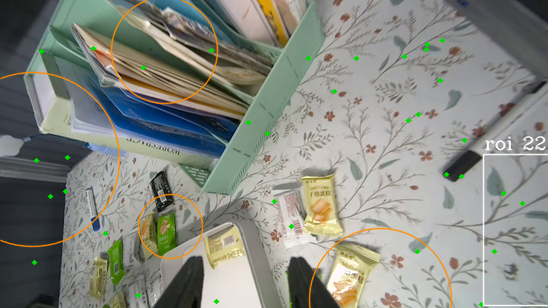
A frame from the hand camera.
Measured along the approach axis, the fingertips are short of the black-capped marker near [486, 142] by 153 mm.
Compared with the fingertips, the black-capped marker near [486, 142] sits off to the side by 273 mm right.
